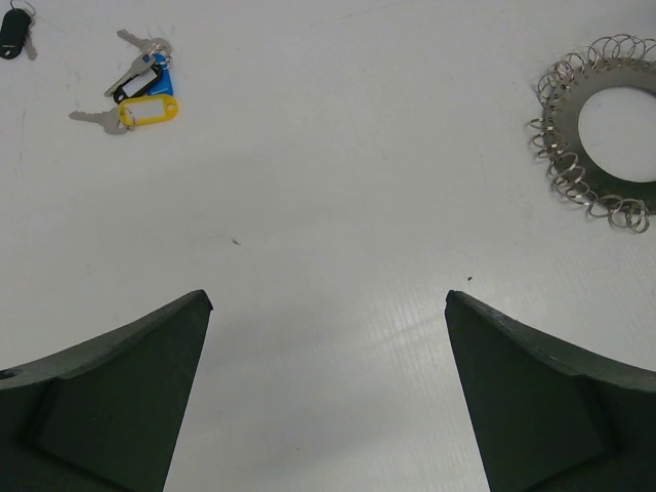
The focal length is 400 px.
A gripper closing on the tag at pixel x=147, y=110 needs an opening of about 0.9 inches.
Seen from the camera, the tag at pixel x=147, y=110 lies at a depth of 12.9 inches.
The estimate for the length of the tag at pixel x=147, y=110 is 1.9 inches.
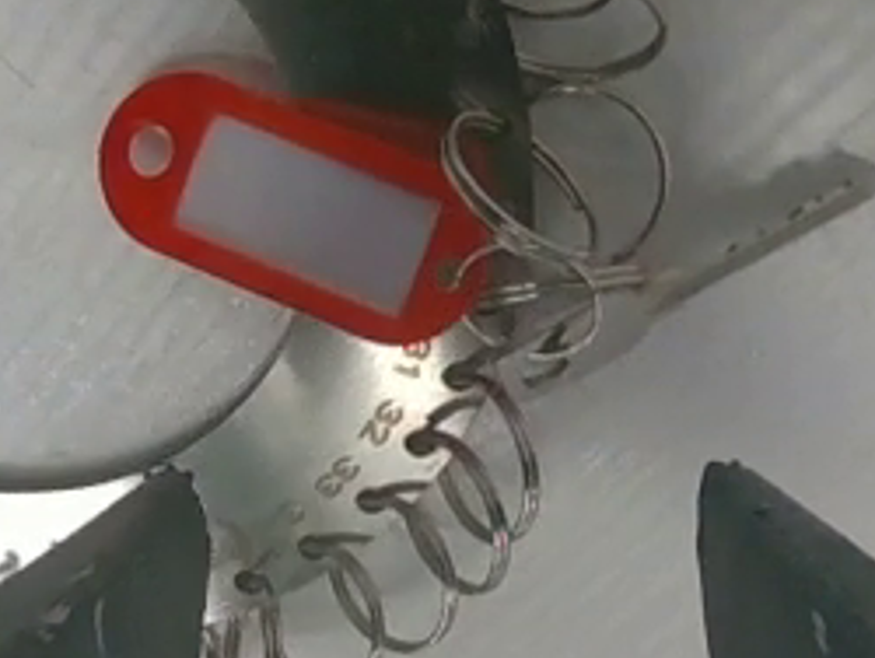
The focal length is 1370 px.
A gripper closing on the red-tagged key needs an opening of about 1.0 inches.
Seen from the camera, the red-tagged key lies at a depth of 6.5 inches.
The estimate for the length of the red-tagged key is 1.8 inches.
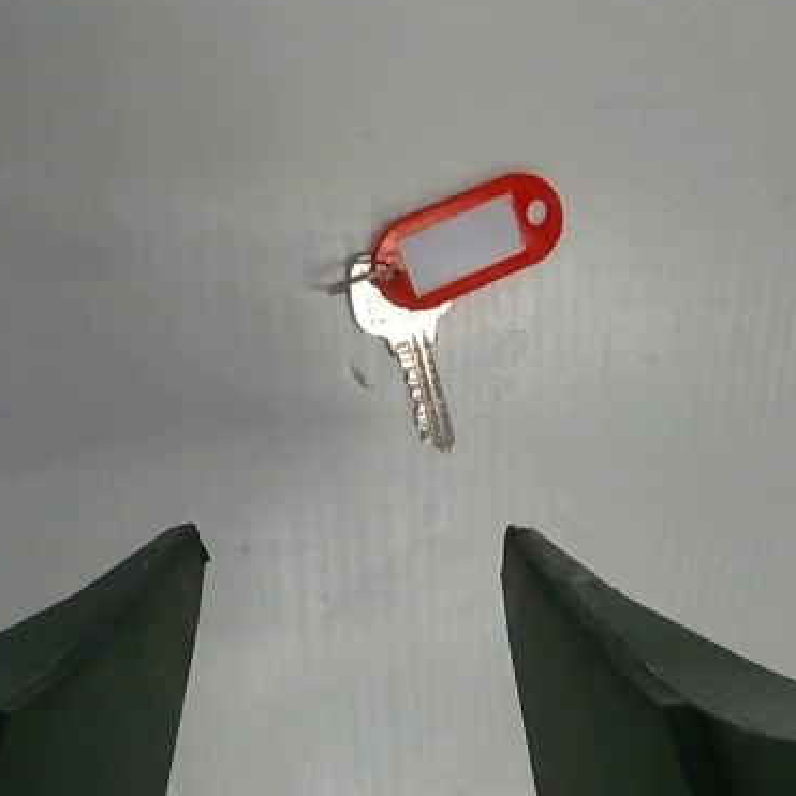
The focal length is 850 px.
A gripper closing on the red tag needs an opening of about 0.9 inches.
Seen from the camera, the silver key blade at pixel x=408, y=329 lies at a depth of 8.0 inches.
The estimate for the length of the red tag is 1.9 inches.
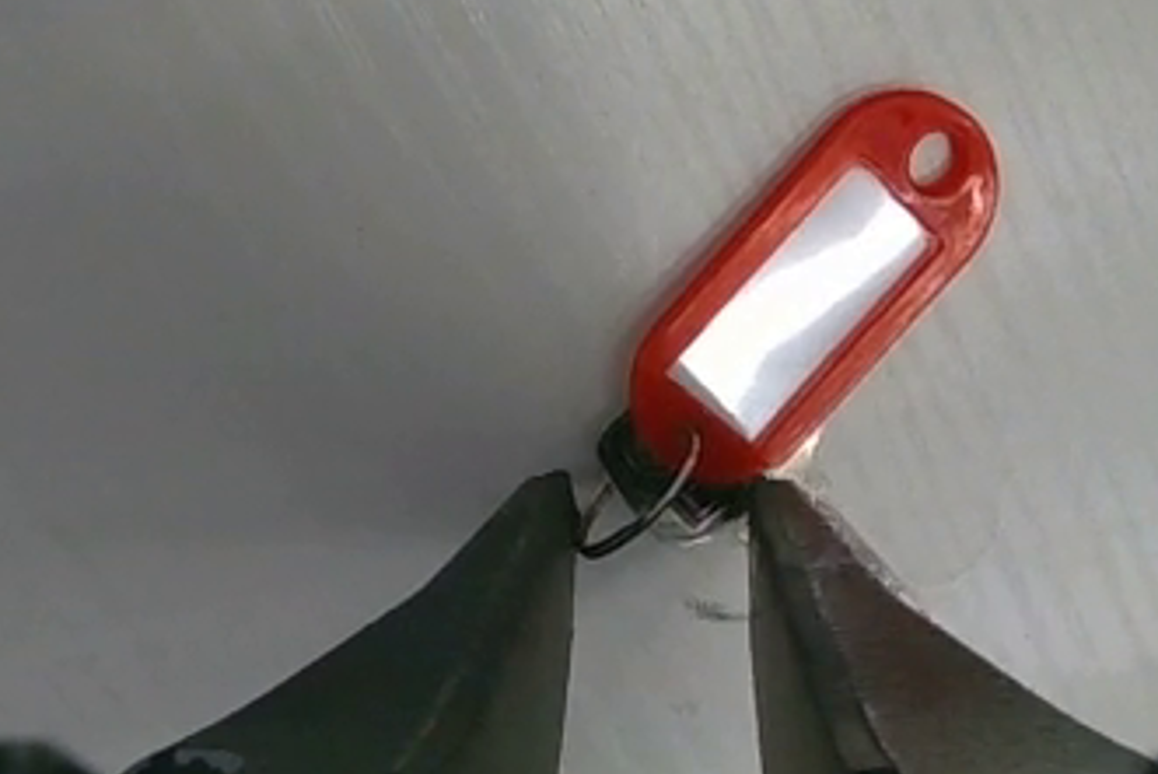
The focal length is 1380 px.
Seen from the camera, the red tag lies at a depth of 5.8 inches.
